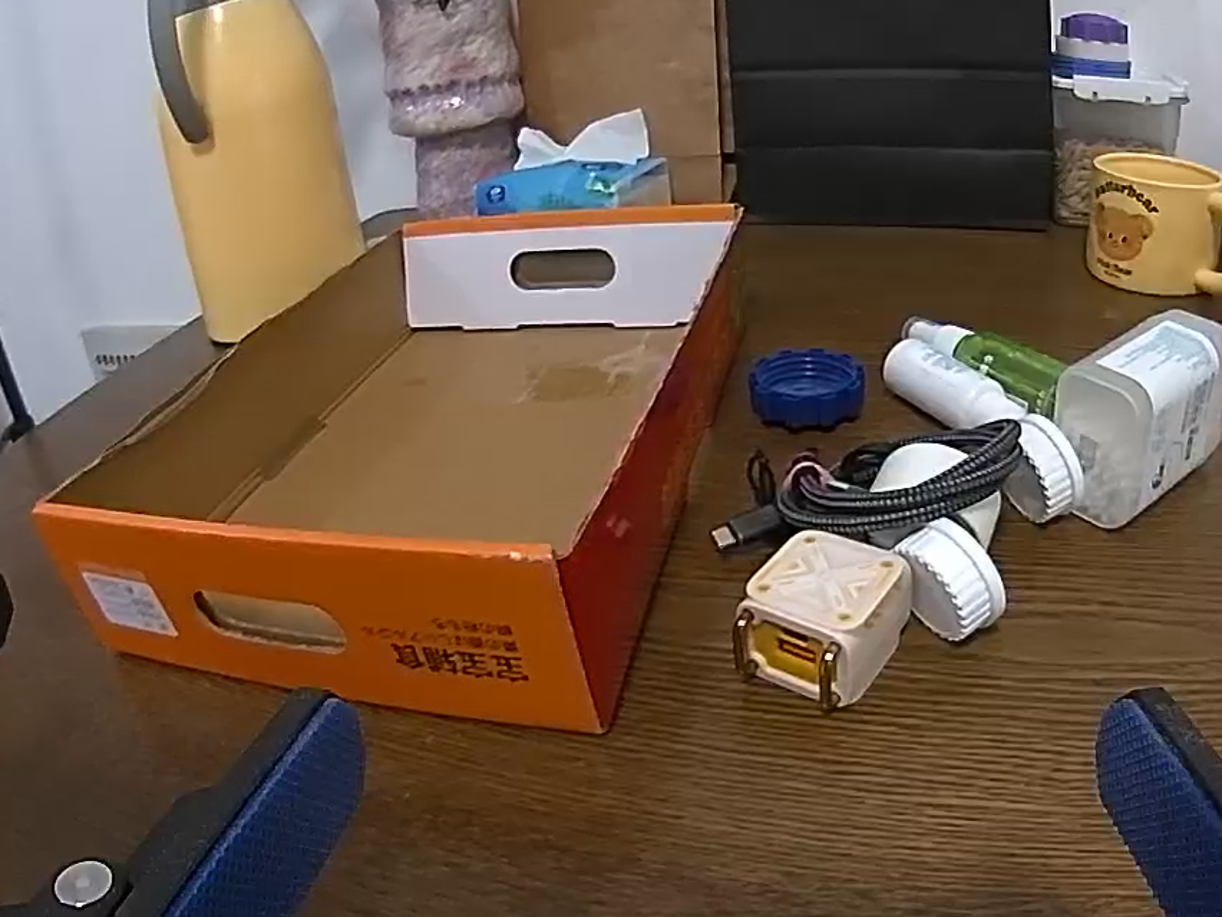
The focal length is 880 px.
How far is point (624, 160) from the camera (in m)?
0.714
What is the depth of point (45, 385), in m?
1.292
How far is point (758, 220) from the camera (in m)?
0.706
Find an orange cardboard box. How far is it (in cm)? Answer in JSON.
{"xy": [415, 498], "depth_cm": 37.7}
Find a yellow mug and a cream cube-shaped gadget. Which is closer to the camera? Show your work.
Yellow mug: pixel (1156, 213), depth ≈ 50.1 cm
Cream cube-shaped gadget: pixel (829, 602), depth ≈ 25.3 cm
Compare the depths: 25.3 < 50.1
Closer: cream cube-shaped gadget
